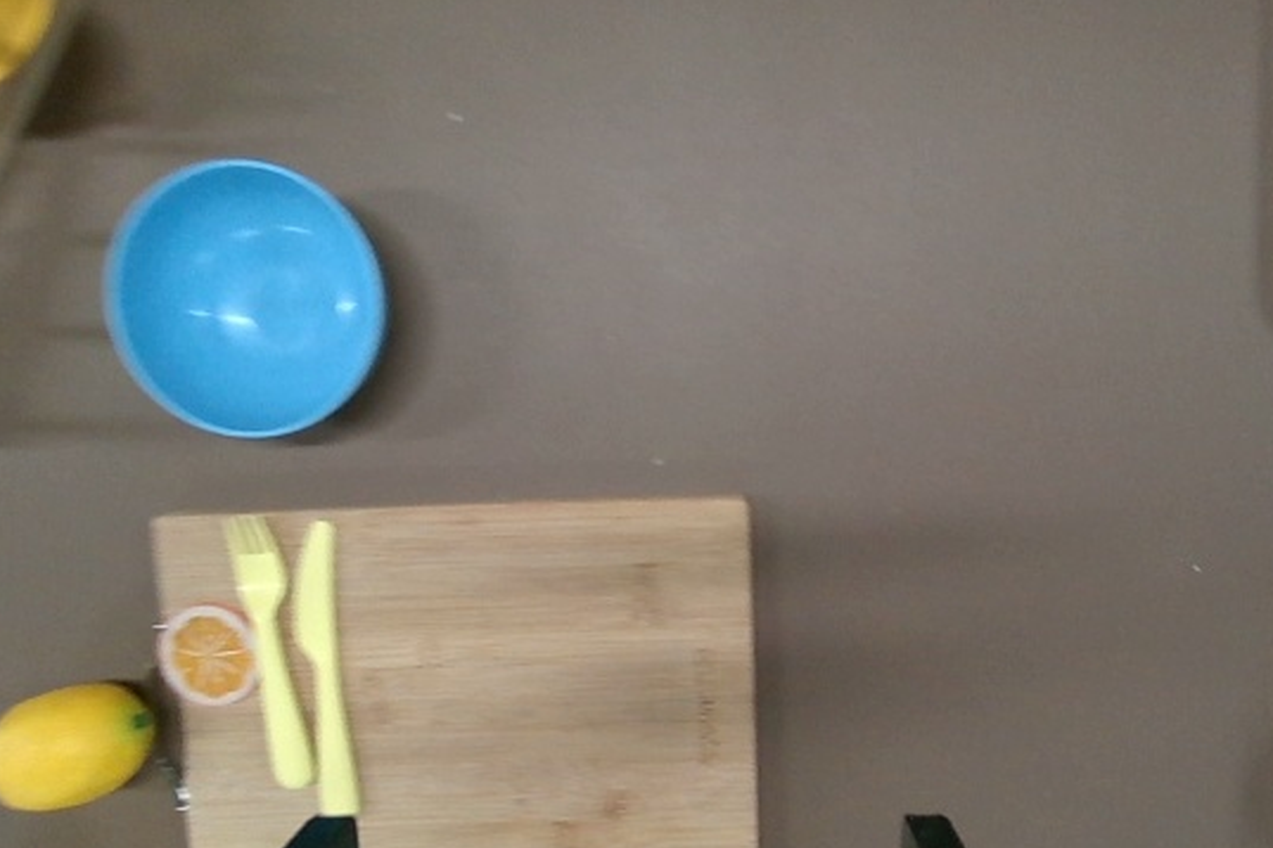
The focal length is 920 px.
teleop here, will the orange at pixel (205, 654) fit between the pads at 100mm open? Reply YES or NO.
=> YES
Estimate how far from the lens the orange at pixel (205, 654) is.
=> Approximately 507mm.
